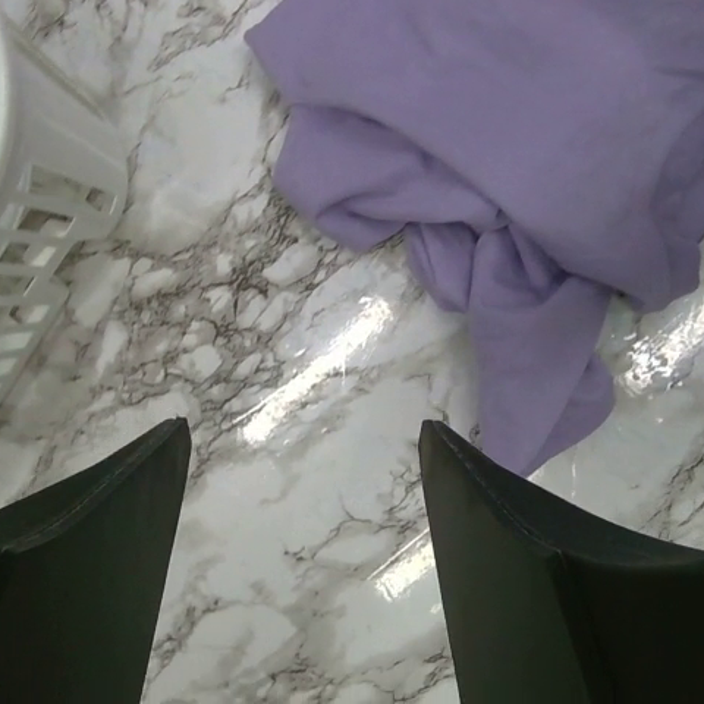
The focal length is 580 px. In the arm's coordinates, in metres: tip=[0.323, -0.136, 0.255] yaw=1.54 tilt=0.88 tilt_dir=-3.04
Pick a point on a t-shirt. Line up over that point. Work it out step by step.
T-shirt: pixel (544, 162)
Going straight down, the gripper lands at: (379, 385)
Offset right in the picture ≈ 0.097 m
Offset up in the picture ≈ 0.126 m
Picture right, in the arm's axes = (cos(yaw), sin(yaw)) = (cos(1.54), sin(1.54)) = (0.031, 1.000)
Picture up, in the arm's axes = (-sin(yaw), cos(yaw)) = (-1.000, 0.031)
Move = offset right * picture right + offset up * picture up = 0.097 * (0.031, 1.000) + 0.126 * (-1.000, 0.031) = (-0.123, 0.101) m
Target = tip + move = (0.323, -0.136) + (-0.123, 0.101) = (0.200, -0.035) m
Length of the move = sqrt((-0.123)^2 + 0.101^2) = 0.159 m
Lined up to begin with (within 0.02 m)? 0.159 >= 0.02, so no
